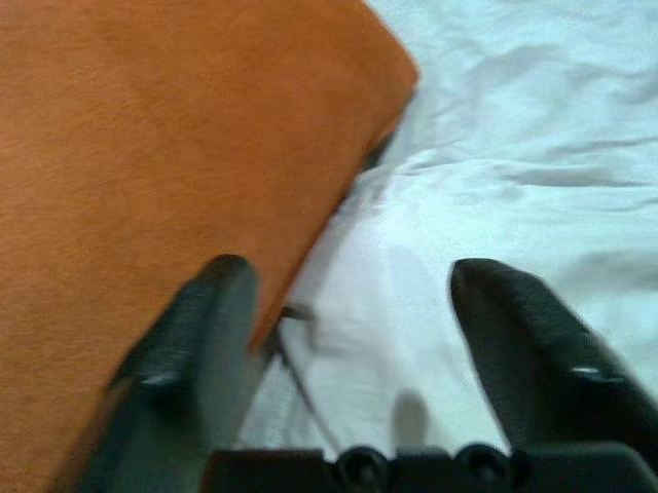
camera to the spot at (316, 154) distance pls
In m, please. 0.21 metres.
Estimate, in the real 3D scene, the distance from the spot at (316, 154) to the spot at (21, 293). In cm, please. 13 centimetres.
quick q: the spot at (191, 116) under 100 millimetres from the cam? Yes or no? No.
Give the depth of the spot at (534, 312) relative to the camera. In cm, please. 7 centimetres.
